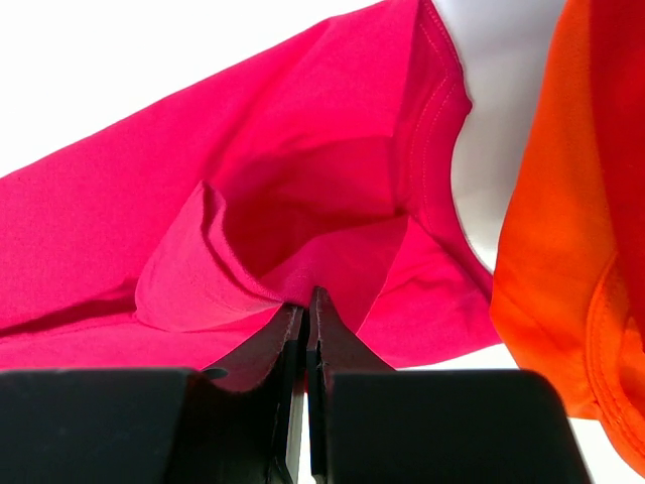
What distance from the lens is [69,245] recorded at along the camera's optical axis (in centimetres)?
28.8

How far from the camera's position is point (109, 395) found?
1.27 inches

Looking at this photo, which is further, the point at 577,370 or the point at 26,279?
the point at 26,279

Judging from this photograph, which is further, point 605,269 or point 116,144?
point 116,144

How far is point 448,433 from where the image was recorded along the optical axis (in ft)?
0.10

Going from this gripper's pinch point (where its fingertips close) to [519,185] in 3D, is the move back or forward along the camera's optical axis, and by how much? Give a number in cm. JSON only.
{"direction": "forward", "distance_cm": 3.4}

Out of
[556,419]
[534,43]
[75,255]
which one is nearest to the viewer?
[556,419]

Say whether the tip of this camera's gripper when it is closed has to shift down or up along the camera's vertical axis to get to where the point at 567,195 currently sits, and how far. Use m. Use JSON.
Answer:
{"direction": "up", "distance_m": 0.039}

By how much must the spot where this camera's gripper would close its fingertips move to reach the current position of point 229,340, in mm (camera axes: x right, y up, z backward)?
(-70, -57, -167)

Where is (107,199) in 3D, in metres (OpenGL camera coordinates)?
(-0.151, 0.032, -0.274)

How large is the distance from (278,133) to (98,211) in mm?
140

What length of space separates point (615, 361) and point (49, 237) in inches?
13.69

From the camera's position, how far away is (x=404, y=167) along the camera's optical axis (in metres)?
0.26

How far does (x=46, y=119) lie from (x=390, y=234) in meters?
0.23

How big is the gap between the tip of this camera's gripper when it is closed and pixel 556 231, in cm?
10.6

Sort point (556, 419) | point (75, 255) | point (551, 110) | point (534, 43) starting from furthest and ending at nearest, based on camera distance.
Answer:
point (75, 255) > point (534, 43) > point (551, 110) > point (556, 419)

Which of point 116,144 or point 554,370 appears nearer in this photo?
point 554,370

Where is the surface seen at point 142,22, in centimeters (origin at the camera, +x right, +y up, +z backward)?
(-10.5, 12.9, -22.8)

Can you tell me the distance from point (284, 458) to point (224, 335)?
264 millimetres

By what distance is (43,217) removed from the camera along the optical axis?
0.28 meters

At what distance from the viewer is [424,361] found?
300 millimetres

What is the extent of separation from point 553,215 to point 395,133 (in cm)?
11.6

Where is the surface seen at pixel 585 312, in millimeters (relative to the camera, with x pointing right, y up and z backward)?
(106, -27, -161)

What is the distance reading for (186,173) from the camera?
0.27 meters

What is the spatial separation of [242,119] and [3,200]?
182mm

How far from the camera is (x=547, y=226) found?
0.17 meters

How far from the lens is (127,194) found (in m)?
0.27
